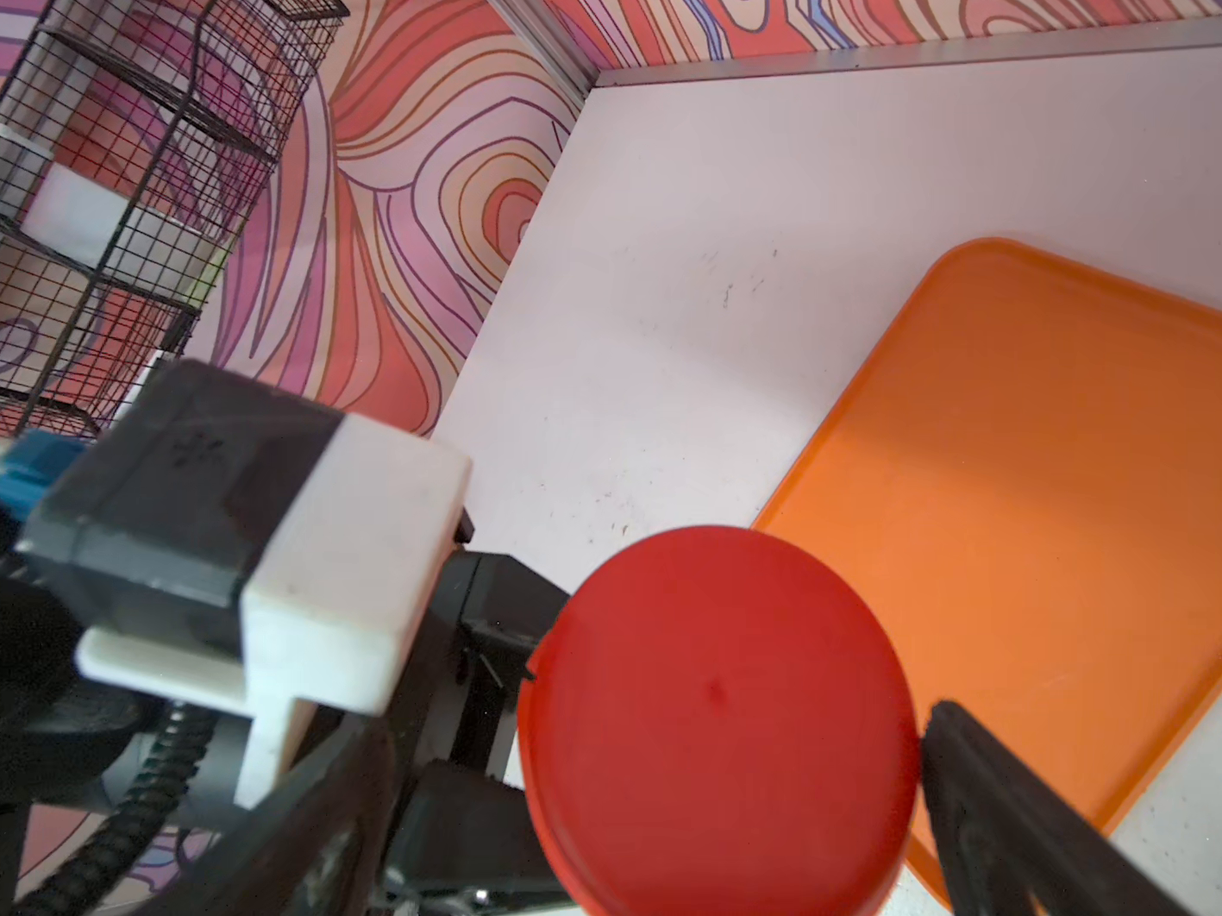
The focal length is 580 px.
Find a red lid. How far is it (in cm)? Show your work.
Pixel: (722, 749)
Endpoints: (519, 727), (914, 723)
Apparent size = √((914 − 519)² + (727 − 723)²) = 395 px
Actual size ≈ 6.3 cm
Depth = focal length × actual size ÷ apparent size = 580 × 6.3 ÷ 395 = 9.3 cm
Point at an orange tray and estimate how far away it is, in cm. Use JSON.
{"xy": [1090, 466], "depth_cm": 31.9}
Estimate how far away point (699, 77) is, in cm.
62.1
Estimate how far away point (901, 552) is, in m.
0.357
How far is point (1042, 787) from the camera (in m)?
0.074
